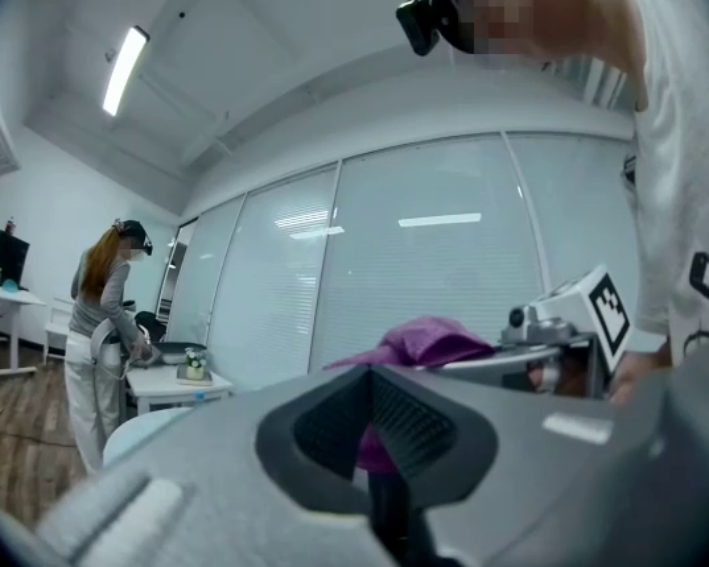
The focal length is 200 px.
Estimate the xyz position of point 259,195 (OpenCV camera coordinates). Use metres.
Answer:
(-0.934, -0.846, 1.725)

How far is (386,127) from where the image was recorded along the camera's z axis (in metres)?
1.26

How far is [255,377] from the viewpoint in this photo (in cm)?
119.9

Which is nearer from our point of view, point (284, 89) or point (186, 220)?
point (284, 89)

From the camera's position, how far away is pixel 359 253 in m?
1.11

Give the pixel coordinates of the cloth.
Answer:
[425, 340]

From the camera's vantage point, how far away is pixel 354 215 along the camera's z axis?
3.891ft

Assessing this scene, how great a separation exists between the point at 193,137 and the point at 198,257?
6.405 ft

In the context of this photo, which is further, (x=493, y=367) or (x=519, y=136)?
(x=519, y=136)

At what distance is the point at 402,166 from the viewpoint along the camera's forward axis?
113.6cm

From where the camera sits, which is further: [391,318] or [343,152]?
[343,152]

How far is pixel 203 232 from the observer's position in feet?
6.79

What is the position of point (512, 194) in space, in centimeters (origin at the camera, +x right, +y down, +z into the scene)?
(83.5, -45.8, 81.4)

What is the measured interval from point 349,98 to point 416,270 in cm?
200.3

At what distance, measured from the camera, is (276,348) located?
1.18 metres

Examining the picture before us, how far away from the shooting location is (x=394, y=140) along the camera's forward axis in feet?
3.92

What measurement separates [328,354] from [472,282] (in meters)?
0.80

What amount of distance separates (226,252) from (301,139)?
4.424 ft
